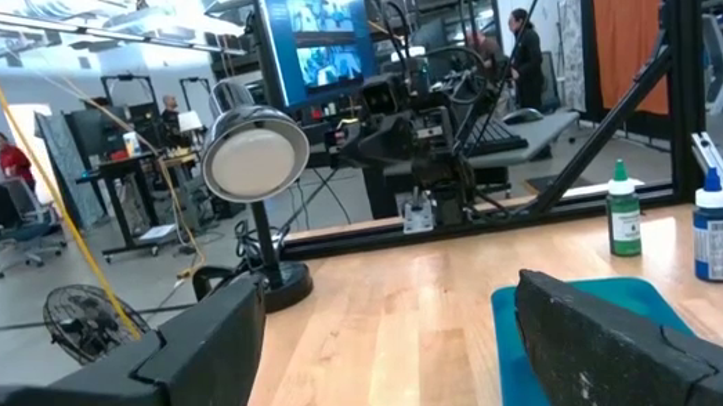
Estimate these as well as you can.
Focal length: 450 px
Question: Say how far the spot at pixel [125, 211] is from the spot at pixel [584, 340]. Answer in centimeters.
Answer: Straight line: 419.8 centimeters.

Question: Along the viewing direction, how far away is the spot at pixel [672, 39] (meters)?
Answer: Depth: 0.647 meters.

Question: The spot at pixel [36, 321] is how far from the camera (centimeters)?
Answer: Close to 278.3 centimeters.

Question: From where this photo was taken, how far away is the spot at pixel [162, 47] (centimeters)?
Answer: Its depth is about 480.1 centimeters.

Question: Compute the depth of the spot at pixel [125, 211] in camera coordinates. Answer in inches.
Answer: Its depth is about 147.1 inches.

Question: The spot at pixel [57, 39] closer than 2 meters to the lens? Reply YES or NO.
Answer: NO

